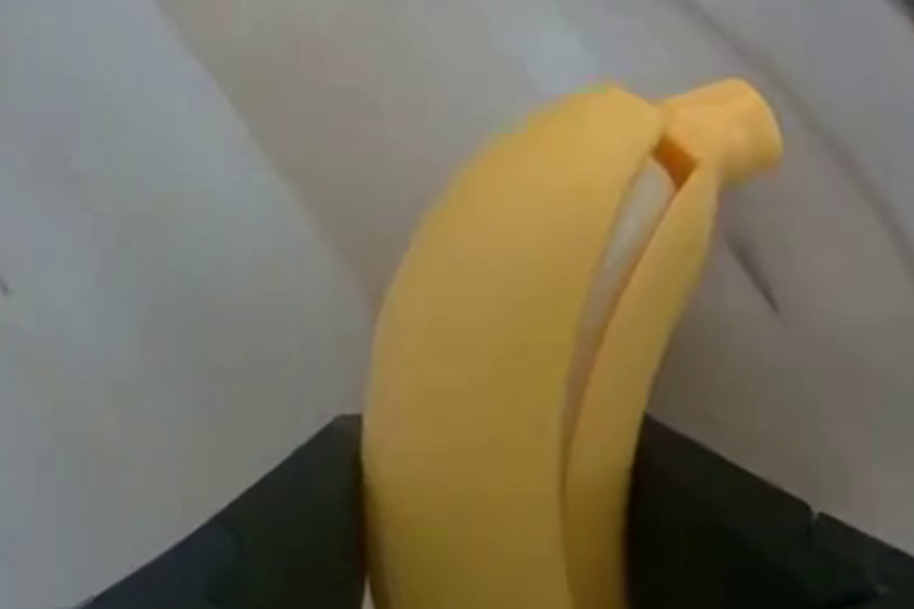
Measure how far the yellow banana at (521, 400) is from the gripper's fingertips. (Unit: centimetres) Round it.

3 centimeters

